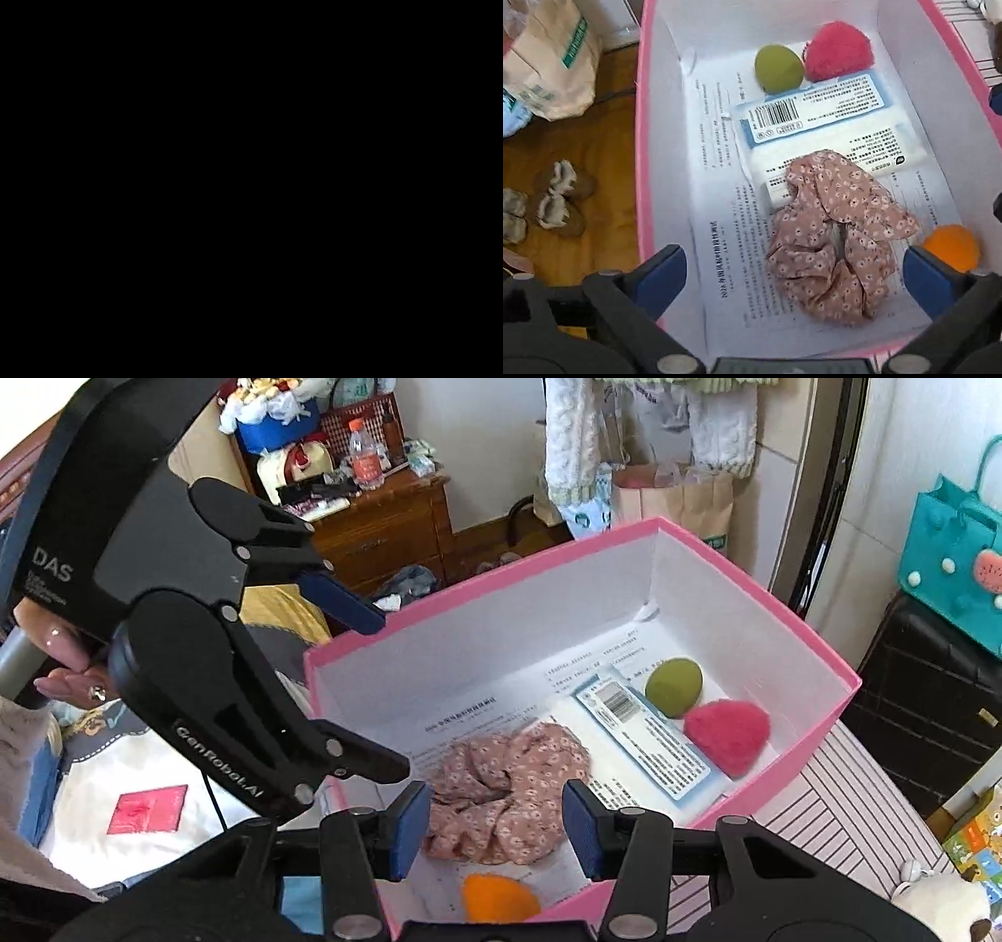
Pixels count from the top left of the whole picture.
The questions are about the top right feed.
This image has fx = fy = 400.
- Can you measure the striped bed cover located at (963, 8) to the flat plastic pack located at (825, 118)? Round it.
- Approximately 24 centimetres.
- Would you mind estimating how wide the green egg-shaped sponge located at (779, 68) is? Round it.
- Approximately 4 centimetres.
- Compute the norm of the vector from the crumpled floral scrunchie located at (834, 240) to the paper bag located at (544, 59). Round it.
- Approximately 93 centimetres.
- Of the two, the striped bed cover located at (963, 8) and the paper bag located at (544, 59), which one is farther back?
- The paper bag.
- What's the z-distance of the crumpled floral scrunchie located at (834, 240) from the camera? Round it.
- Approximately 26 centimetres.
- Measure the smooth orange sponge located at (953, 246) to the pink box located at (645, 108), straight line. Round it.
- Approximately 22 centimetres.
